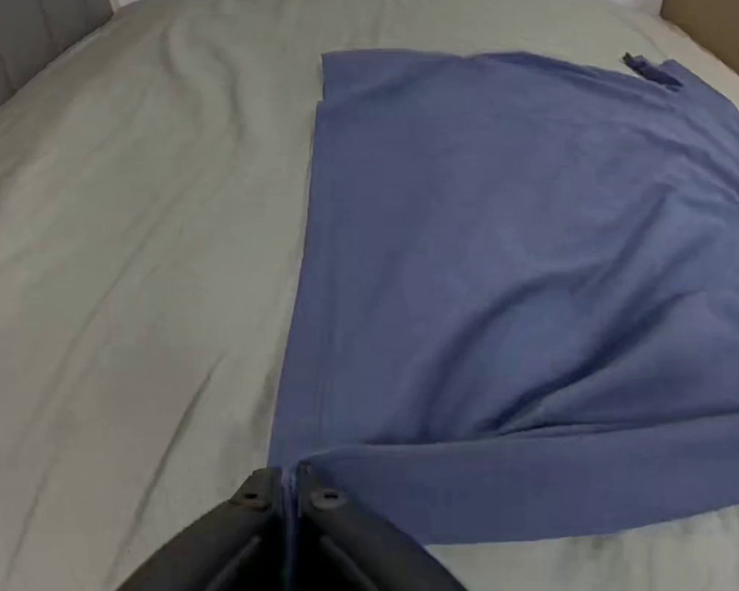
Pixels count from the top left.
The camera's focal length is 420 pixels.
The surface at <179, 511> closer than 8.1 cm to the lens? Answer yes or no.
No
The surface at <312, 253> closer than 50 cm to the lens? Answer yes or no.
Yes
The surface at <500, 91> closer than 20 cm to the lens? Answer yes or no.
No
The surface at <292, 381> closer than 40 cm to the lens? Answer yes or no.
Yes
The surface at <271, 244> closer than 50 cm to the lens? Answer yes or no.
Yes
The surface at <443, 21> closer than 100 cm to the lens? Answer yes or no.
Yes
